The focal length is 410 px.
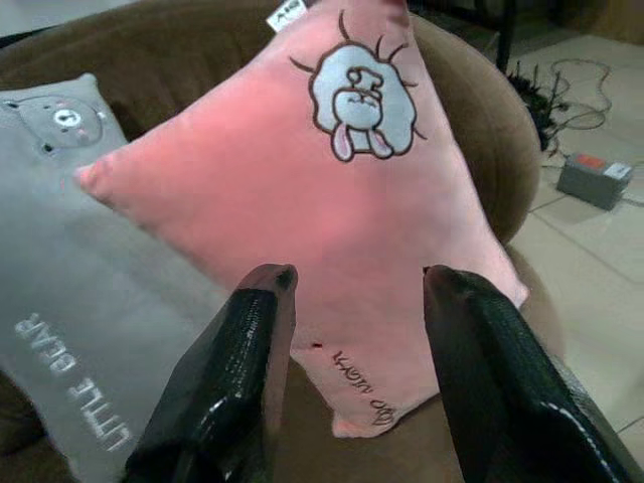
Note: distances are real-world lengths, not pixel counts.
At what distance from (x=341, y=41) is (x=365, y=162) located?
8.2 centimetres

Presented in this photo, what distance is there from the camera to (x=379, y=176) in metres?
0.296

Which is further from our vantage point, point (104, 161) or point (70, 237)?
point (70, 237)

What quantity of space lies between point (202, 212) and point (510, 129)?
0.450 meters

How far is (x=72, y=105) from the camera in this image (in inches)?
17.47

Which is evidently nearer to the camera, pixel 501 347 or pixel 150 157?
pixel 501 347

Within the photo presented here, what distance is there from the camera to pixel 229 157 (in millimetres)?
279

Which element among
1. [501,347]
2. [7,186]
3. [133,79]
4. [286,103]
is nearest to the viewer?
[501,347]

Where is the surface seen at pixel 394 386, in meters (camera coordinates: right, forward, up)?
(0.063, 0.384, -0.136)

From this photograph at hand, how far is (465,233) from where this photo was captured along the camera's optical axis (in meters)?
0.351

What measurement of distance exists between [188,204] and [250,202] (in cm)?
4.4

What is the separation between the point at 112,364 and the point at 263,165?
10.30 inches

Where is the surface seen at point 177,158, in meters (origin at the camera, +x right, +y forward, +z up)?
(-0.103, 0.281, 0.058)

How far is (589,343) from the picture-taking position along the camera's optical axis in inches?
35.60

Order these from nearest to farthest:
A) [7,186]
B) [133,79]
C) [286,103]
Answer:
[286,103] → [7,186] → [133,79]

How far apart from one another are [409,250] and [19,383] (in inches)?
15.28

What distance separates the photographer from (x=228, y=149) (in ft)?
0.911

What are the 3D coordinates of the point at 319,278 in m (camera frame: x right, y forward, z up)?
(-0.006, 0.313, -0.027)

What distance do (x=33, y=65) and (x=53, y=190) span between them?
256 millimetres

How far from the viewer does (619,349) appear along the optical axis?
2.899 feet

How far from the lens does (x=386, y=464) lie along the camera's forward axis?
0.424 metres

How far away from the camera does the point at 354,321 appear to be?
336mm

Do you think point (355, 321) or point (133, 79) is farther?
point (133, 79)
